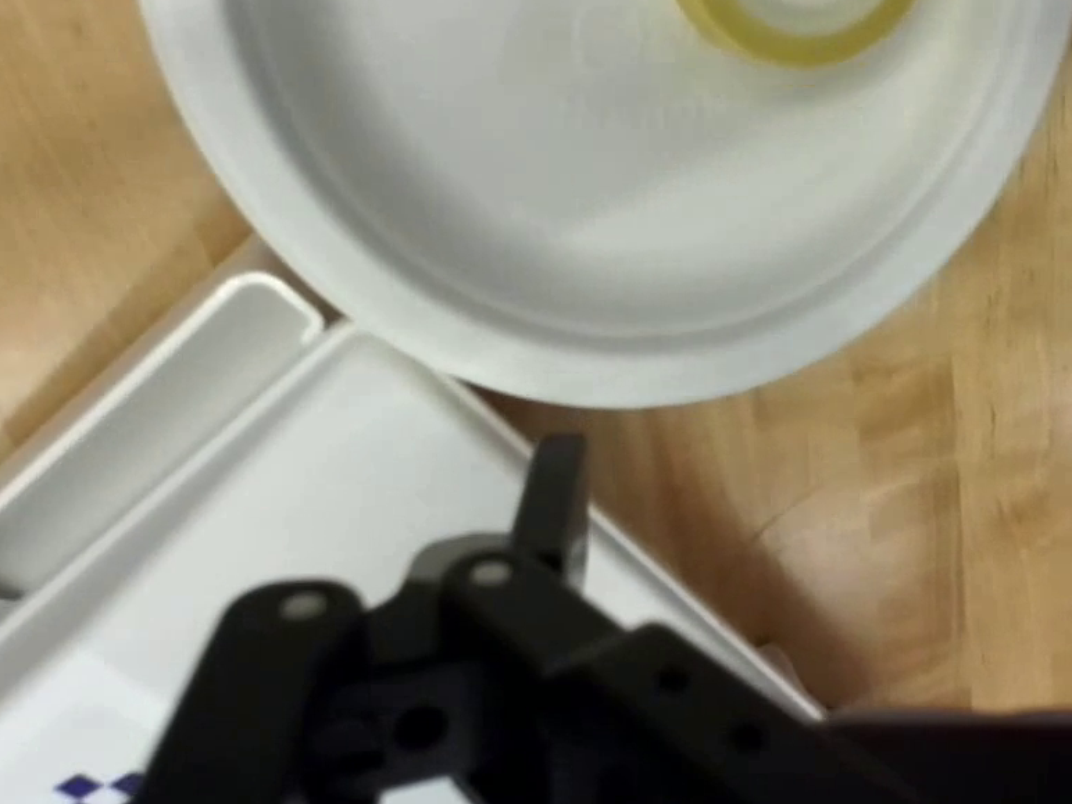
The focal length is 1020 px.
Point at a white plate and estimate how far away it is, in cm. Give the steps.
Location: (570, 197)
Opposite edges: (193, 136), (1031, 136)
Span in pixels = 1031 − 193 = 838 px
Real span ≈ 14.2 cm
Depth = focal length × real span / span in pixels = 1020 × 14.2 / 838 = 17.3 cm
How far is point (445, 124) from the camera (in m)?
0.17
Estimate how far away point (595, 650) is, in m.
0.09
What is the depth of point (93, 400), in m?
0.18
